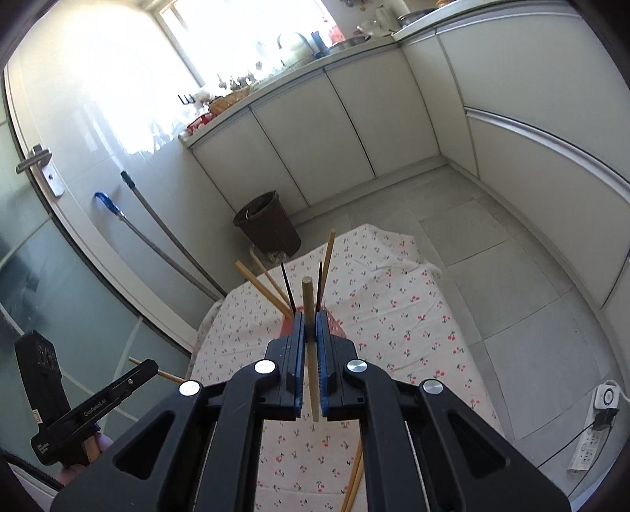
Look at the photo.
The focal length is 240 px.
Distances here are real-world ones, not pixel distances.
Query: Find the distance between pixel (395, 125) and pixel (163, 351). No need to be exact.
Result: Straight-line distance, pixel (395, 125) to pixel (163, 351): 1330mm.
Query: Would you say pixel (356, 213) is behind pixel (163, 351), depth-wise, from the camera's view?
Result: yes
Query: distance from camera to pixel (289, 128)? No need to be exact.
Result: From the lens, pixel (289, 128) is about 1059mm away.
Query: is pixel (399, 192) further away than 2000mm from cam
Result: no
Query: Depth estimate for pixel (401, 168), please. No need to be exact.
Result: Pixel (401, 168) lies at roughly 1187mm from the camera.
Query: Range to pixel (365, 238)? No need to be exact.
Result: The distance from the camera to pixel (365, 238) comes out to 598mm.
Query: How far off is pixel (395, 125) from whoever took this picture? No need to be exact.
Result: By my estimate, pixel (395, 125) is 1031mm from the camera.
